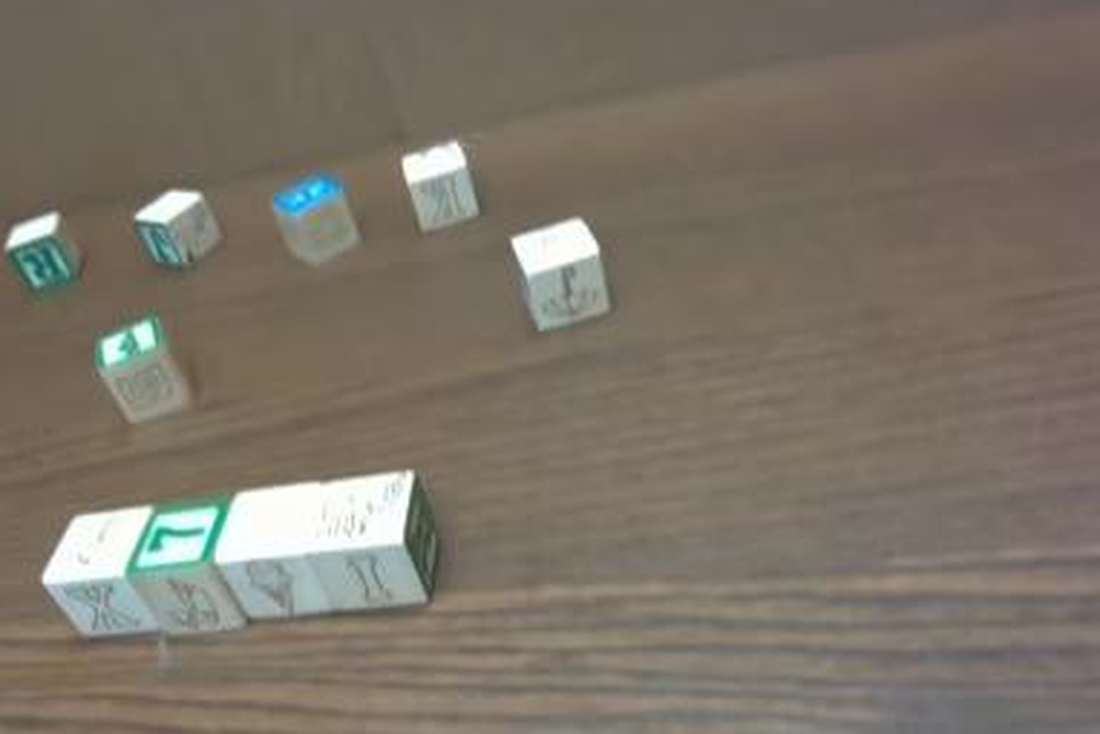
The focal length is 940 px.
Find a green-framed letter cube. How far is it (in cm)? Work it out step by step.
Position in the image: (174, 571)
Opposite edges: (173, 505), (191, 630)
Size in the image = sqrt((191 - 173)^2 + (630 - 505)^2) = 126 px
Physical size: about 4.0 cm
Distance from the camera = focal length * physical size / size in the image = 940 * 4.0 / 126 = 29.8 cm
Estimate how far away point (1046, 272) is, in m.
0.322
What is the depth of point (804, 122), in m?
0.453
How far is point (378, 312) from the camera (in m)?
0.420
